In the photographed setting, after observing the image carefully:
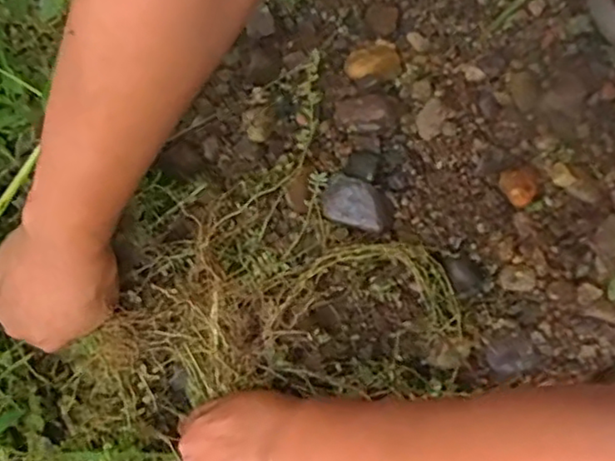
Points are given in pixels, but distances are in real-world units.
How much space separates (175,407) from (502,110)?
13.29 inches

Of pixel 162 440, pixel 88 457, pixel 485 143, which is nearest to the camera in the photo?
pixel 88 457

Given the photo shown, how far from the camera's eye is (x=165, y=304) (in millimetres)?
446

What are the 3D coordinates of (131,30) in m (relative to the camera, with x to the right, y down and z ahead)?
(-0.077, -0.087, 0.279)

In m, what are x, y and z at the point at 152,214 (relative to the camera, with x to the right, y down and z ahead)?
(-0.112, -0.012, 0.463)

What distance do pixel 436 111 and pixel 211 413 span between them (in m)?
0.28

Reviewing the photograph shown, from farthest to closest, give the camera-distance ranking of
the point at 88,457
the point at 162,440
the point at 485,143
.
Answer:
the point at 485,143, the point at 162,440, the point at 88,457

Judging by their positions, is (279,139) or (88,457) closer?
(88,457)

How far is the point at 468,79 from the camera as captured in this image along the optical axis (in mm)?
516

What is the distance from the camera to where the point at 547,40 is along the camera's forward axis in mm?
520

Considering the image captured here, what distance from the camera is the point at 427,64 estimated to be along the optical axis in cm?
52.5

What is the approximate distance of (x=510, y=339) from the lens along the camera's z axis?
1.578 ft

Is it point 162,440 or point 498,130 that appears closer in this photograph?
point 162,440

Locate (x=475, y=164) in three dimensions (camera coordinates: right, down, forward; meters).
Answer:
(0.129, -0.051, 0.508)

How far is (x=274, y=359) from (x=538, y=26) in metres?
0.33

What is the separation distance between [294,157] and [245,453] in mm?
228

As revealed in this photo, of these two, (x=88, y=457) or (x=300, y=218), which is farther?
(x=300, y=218)

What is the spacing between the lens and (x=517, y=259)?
48.7cm

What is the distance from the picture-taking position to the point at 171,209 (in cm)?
47.1

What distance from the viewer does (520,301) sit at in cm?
48.5

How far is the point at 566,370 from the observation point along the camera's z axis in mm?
480

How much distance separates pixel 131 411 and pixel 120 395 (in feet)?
0.05

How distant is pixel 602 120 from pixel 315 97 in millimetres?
221
